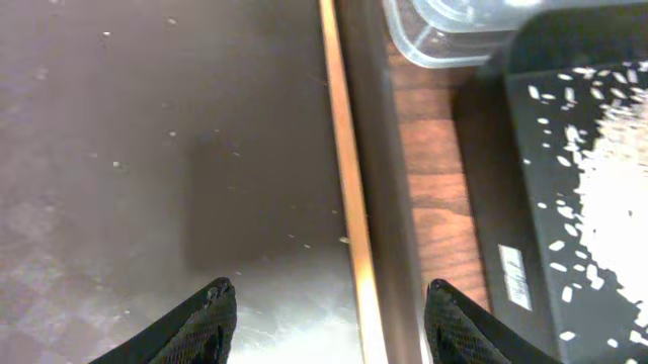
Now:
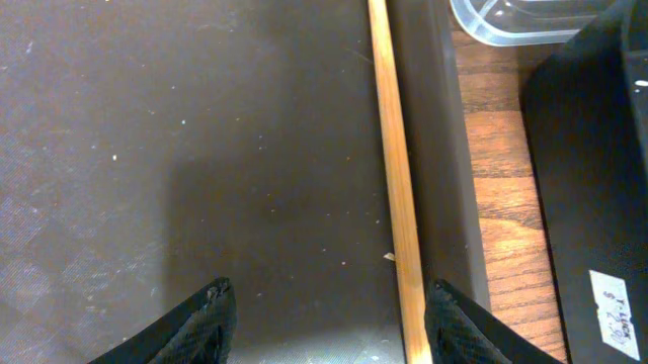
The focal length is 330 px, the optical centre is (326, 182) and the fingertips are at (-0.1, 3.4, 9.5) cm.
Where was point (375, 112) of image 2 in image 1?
[330, 126]
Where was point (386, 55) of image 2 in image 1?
[337, 78]
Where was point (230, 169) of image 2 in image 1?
[212, 172]
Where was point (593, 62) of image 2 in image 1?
[491, 86]
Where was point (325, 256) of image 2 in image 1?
[292, 240]
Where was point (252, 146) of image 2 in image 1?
[230, 153]
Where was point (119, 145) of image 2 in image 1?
[119, 152]
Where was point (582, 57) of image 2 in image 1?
[487, 82]
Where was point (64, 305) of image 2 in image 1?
[76, 286]
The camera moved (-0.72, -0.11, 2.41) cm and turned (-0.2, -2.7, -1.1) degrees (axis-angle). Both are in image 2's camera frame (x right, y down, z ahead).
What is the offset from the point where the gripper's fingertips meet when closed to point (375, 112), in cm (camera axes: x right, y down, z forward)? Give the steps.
Same point in image 1: (330, 126)
Lens distortion: small
Without the rotation = (330, 126) rotated by (0.2, 2.7, 1.1) degrees = (347, 125)
Disparity in x = 347 - 375 = -28 px
Pixels from centre = 347 - 326 = 21 px
Depth = (focal length × move right - pixels from centre × move ahead) / disparity = (330 × (-0.72) - 21 × 2.41) / (-28) = (-237.6 - 50.61) / (-28) = -288.21 / (-28) = 10.3 cm
Right of the camera = (x - centre x) × depth / focal length = (375 - 326) × 10.3 / 330 = 1.5 cm
Down from the camera = (y - centre y) × depth / focal length = (112 - 182) × 10.3 / 330 = -2.2 cm
Offset = (right, down, depth) - fingertips = (1.5, -2.2, 10.3) - (-0.1, 3.4, 9.5) = (1.6, -5.6, 0.8) cm
Between the fingers? no
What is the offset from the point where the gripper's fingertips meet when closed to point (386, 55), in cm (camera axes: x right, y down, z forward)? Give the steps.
Same point in image 1: (337, 78)
Lens distortion: small
Without the rotation = (337, 78) rotated by (0.2, 2.7, 1.1) degrees = (355, 77)
Disparity in x = 355 - 386 = -31 px
Pixels from centre = 355 - 326 = 29 px
Depth = (focal length × move right - pixels from centre × move ahead) / disparity = (330 × (-0.72) - 29 × 2.41) / (-31) = (-237.6 - 69.89) / (-31) = -307.49 / (-31) = 9.9 cm
Right of the camera = (x - centre x) × depth / focal length = (386 - 326) × 9.9 / 330 = 1.8 cm
Down from the camera = (y - centre y) × depth / focal length = (55 - 182) × 9.9 / 330 = -3.8 cm
Offset = (right, down, depth) - fingertips = (1.8, -3.8, 9.9) - (-0.1, 3.4, 9.5) = (1.9, -7.2, 0.4) cm
Between the fingers? no
